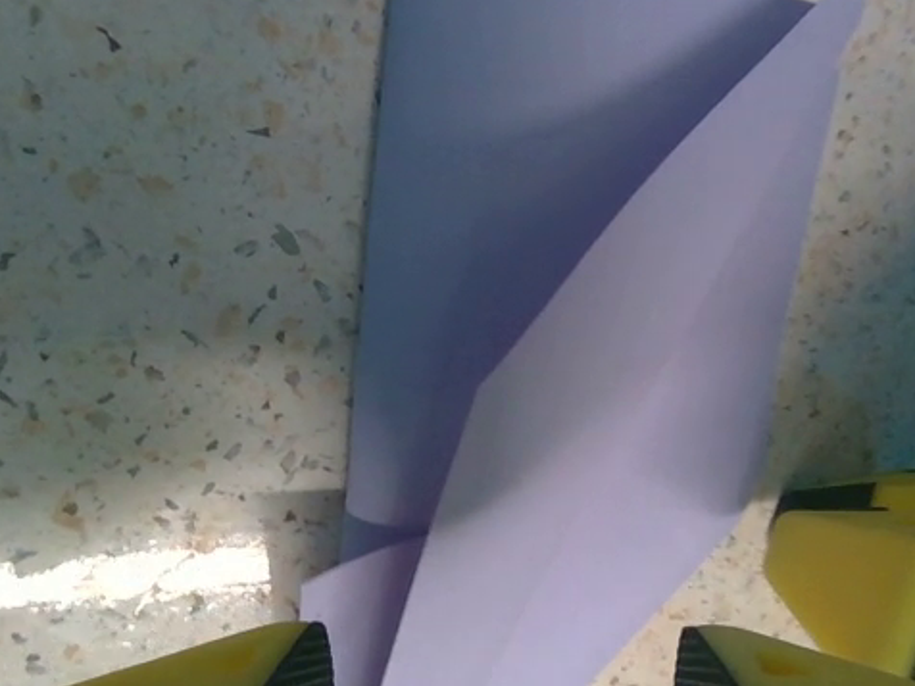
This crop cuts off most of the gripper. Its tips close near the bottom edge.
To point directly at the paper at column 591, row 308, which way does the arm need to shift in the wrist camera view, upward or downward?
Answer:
up
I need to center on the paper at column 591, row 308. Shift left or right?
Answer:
right
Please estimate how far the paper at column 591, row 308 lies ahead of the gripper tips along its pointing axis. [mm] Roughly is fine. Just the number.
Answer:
67
